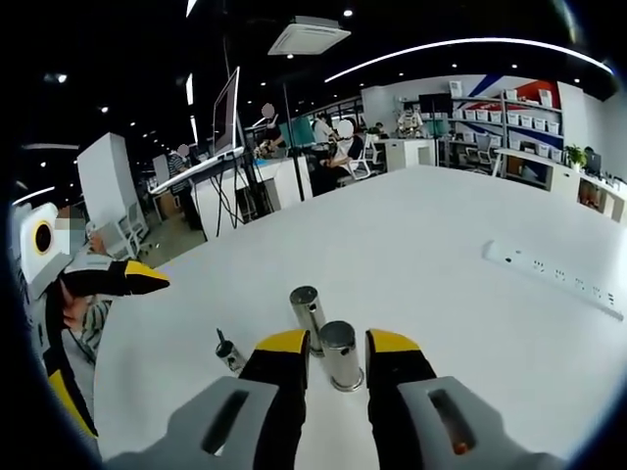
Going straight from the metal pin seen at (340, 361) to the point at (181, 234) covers 12.1 ft.
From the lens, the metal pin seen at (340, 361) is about 0.3 ft away.
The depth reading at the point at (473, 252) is 0.8 ft.
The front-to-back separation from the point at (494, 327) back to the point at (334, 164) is 6.9 ft.
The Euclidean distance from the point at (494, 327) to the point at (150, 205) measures 18.1 ft.
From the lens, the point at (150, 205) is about 11.5 ft away.
